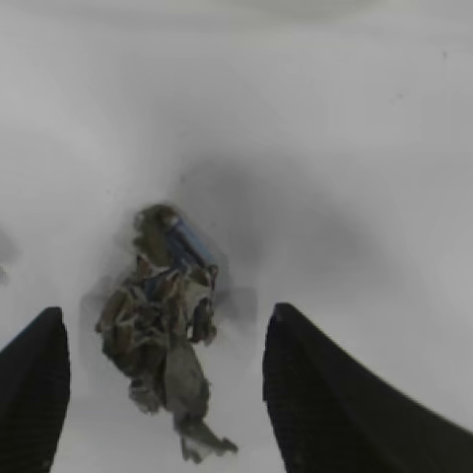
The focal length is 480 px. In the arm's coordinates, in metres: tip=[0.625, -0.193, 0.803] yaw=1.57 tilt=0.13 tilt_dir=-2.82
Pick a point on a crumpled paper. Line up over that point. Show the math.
Crumpled paper: pixel (147, 335)
Spot straight below the gripper: (163, 319)
Gap right in the picture ≈ -0.003 m
Gap up in the picture ≈ 0.003 m
Picture right, in the arm's axes = (cos(yaw), sin(yaw)) = (cos(1.57), sin(1.57)) = (0.001, 1.000)
Picture up, in the arm's axes = (-sin(yaw), cos(yaw)) = (-1.000, 0.001)
Move = gap right × picture right + gap up × picture up = -0.003 × (0.001, 1.000) + 0.003 × (-1.000, 0.001) = (-0.003, -0.003) m
Goal = tip + move = (0.625, -0.193) + (-0.003, -0.003) = (0.622, -0.196) m
Distance to move = √((-0.003)² + (-0.003)²) = 0.004 m
Lined up before the move (within 0.02 m)? 0.004 < 0.02, so yes
